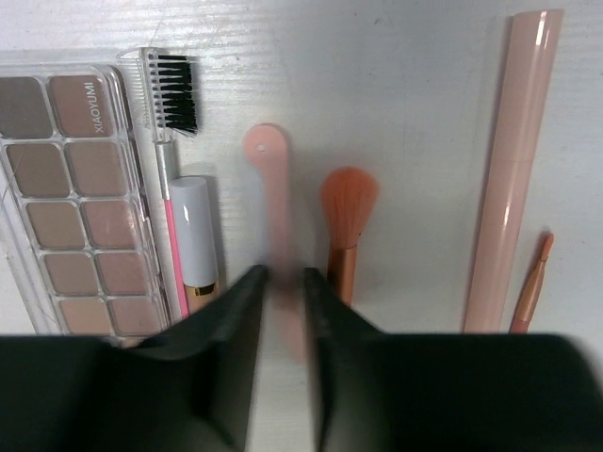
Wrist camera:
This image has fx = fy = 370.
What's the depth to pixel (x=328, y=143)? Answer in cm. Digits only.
12.8

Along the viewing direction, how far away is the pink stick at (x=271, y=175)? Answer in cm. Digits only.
13.3

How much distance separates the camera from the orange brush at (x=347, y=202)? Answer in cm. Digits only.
13.2

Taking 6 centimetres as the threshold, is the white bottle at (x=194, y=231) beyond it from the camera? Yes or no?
yes

